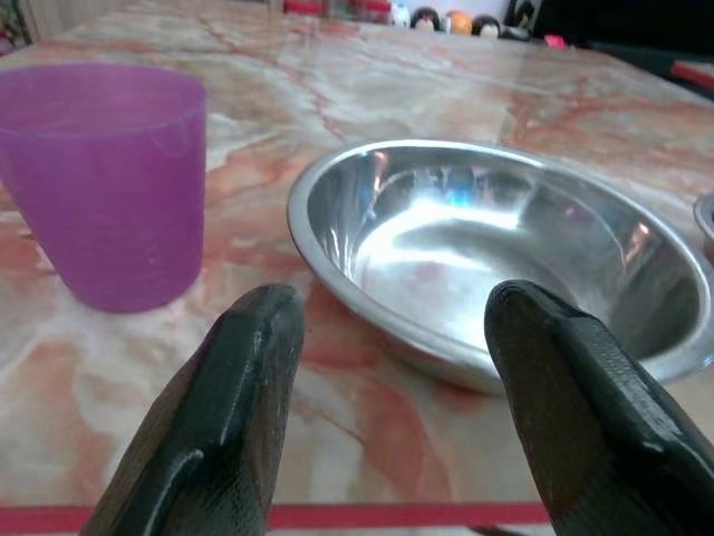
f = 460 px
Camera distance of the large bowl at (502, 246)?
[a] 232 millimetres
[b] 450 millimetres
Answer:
a
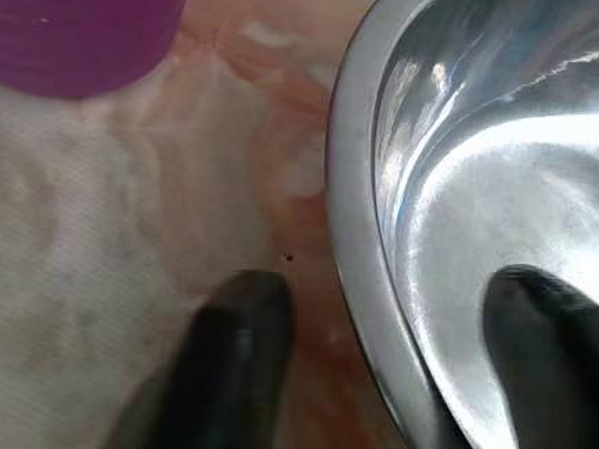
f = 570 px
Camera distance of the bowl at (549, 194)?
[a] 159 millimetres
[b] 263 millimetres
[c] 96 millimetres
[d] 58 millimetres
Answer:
a
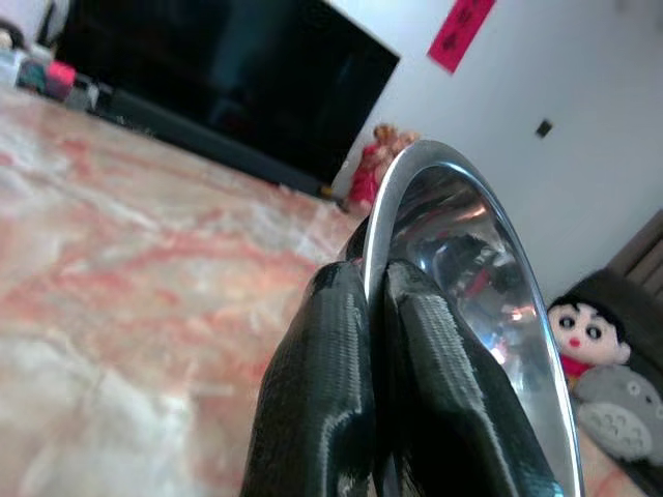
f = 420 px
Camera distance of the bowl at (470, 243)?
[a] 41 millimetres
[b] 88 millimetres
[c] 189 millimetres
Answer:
c
